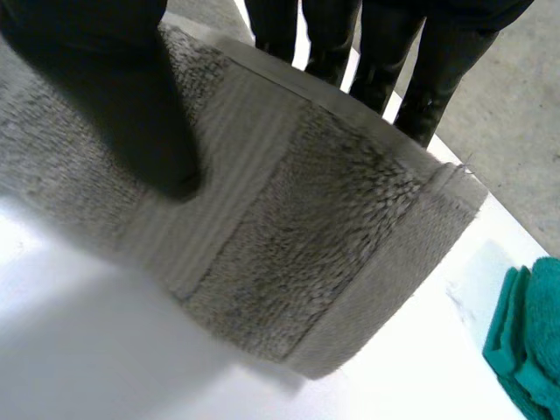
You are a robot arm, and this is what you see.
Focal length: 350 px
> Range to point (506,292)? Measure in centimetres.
About 35.8 centimetres.
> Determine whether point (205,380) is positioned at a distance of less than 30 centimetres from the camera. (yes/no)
Yes.
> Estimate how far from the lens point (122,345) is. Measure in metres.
About 0.139 metres.
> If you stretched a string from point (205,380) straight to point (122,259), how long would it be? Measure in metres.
About 0.064 metres.
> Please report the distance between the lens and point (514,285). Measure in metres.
About 0.367 metres.
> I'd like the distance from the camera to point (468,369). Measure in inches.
About 9.9 inches.
